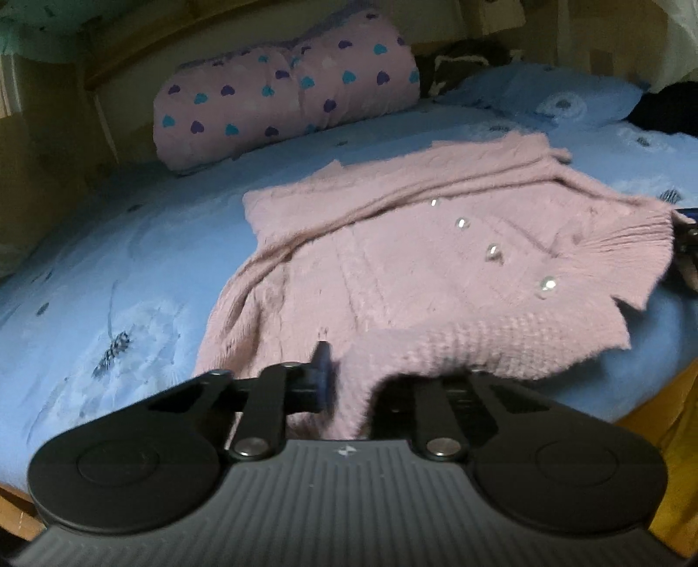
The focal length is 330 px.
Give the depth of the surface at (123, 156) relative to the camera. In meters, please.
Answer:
1.326 m.
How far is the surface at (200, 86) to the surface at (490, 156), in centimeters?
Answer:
87.2 cm.
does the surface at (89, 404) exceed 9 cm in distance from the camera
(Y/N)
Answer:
Y.
